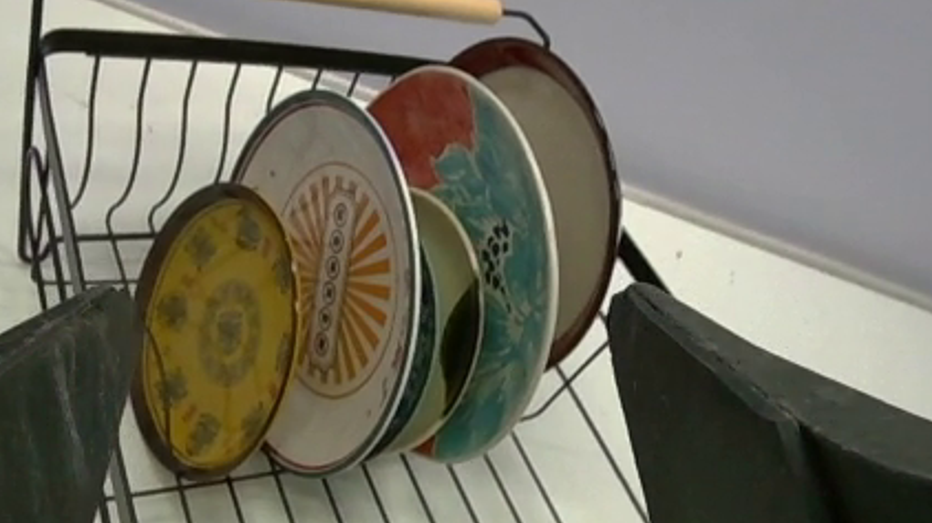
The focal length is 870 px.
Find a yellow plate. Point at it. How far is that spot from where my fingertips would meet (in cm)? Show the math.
Where the fingertips would meet: pixel (372, 303), depth: about 14.9 cm
Yellow plate: pixel (215, 296), depth: about 45.2 cm
Ahead = object depth - fingertip depth = 45.2 - 14.9 = 30.3 cm
Right of the fingertips: about -9.4 cm
Down from the fingertips: about 3.0 cm
Total distance = sqrt(ahead^2 + right^2 + down^2) = sqrt(30.3^2 + (-9.4)^2 + 3.0^2) = 31.9 cm
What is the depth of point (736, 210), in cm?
88.1
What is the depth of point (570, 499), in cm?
53.4
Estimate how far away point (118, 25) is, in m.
0.72
